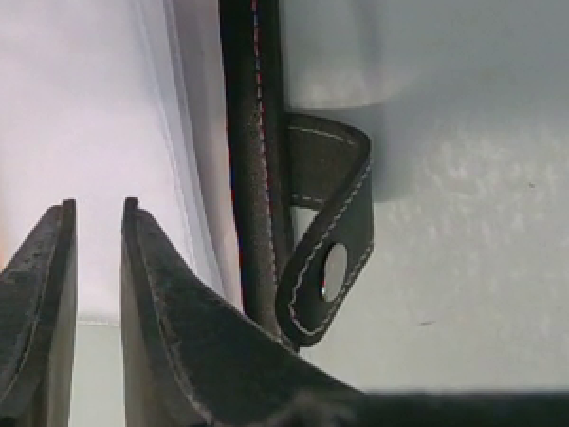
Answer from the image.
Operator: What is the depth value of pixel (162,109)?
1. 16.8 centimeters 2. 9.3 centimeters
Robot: 1. 16.8 centimeters
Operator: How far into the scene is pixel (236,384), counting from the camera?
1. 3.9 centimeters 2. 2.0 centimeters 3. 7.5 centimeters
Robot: 3. 7.5 centimeters
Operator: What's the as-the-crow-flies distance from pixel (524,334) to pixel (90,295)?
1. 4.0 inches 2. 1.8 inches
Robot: 1. 4.0 inches
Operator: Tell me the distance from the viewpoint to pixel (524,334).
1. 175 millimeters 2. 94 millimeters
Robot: 1. 175 millimeters
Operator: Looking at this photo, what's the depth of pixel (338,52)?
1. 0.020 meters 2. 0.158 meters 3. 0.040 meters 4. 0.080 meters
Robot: 2. 0.158 meters
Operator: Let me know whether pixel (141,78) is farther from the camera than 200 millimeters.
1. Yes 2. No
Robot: 2. No
